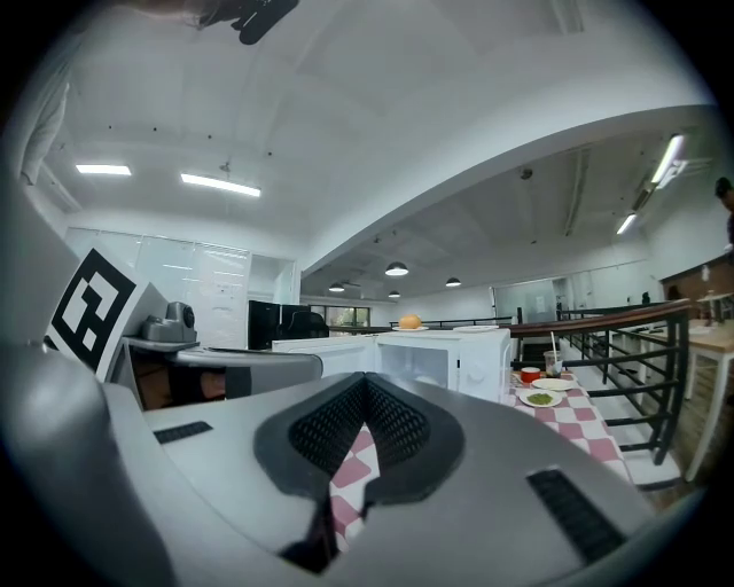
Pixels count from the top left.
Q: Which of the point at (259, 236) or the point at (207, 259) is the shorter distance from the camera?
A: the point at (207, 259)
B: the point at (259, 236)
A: A
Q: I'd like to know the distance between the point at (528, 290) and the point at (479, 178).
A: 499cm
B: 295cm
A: A
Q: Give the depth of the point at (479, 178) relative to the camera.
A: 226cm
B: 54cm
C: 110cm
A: C
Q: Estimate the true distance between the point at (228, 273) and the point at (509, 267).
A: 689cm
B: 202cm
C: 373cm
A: A
